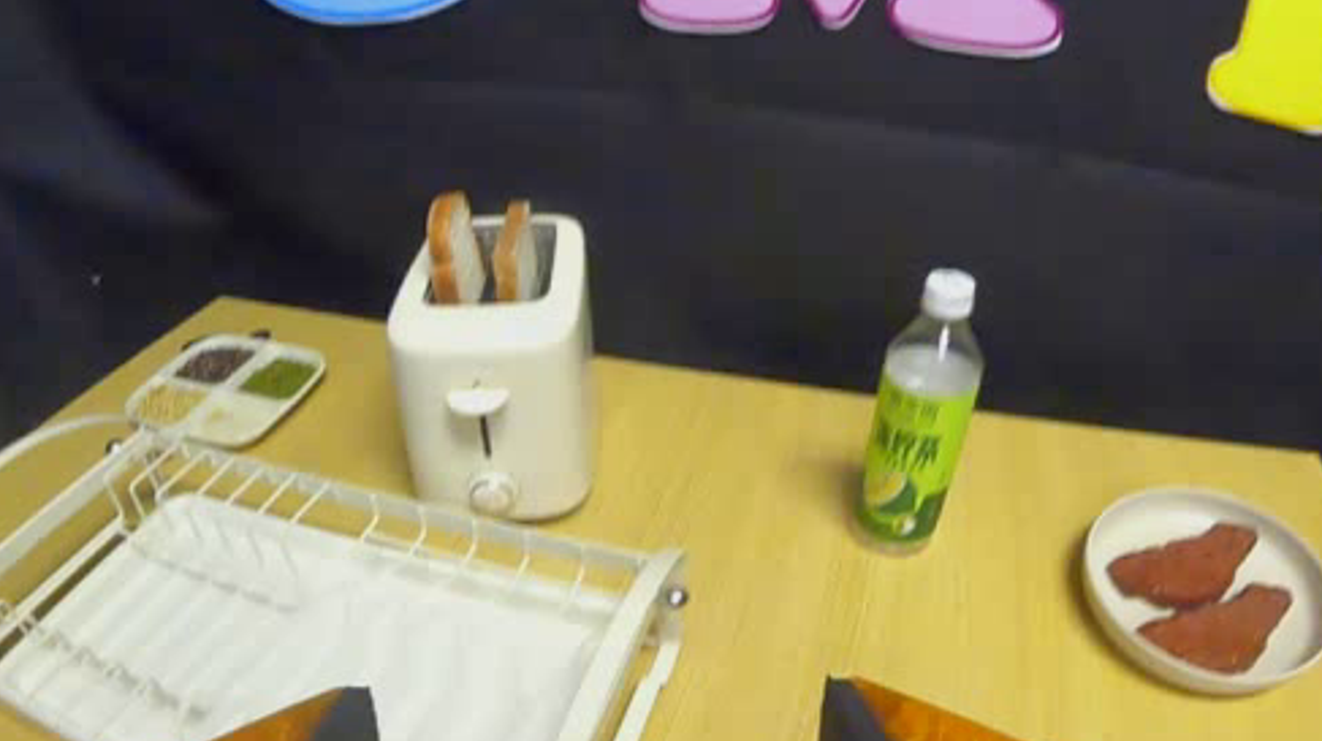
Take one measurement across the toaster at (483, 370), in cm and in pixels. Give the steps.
Real size: about 11.9 cm
Edge pixels: (394, 375), (589, 365)
Size in the image = sqrt((589 - 394)^2 + (375 - 365)^2) = 195 px
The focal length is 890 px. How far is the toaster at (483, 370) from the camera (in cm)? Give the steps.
Distance from the camera = focal length * real size / size in the image = 890 * 11.9 / 195 = 54.3 cm
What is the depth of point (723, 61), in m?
0.693
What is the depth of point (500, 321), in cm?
53.4
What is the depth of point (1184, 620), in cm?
44.9
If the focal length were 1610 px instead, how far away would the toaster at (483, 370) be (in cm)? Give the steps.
Distance from the camera = focal length * real size / size in the image = 1610 * 11.9 / 195 = 98.3 cm
